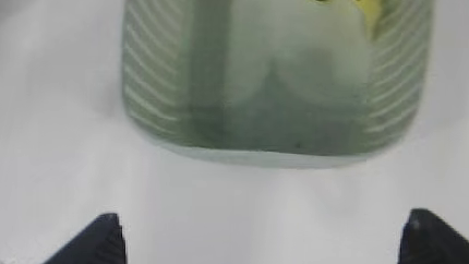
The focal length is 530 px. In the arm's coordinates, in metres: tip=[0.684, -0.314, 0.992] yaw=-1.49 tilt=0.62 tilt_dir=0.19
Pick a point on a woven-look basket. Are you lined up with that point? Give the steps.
Woven-look basket: at (260, 74)
Going straight down, the gripper lands at: (280, 220)
Error right in the picture ≈ -0.012 m
Error up in the picture ≈ 0.093 m
Picture right, in the arm's axes = (cos(yaw), sin(yaw)) = (cos(-1.49), sin(-1.49)) = (0.081, -0.997)
Picture up, in the arm's axes = (-sin(yaw), cos(yaw)) = (0.997, 0.081)
Move = error right × picture right + error up × picture up = -0.012 × (0.081, -0.997) + 0.093 × (0.997, 0.081) = (0.092, 0.019) m
New position = tip + move = (0.684, -0.314) + (0.092, 0.019) = (0.776, -0.295) m
Distance to move = √(0.092² + 0.019²) = 0.094 m
Lined up (within 0.02 m)? 0.094 ≥ 0.02, so no
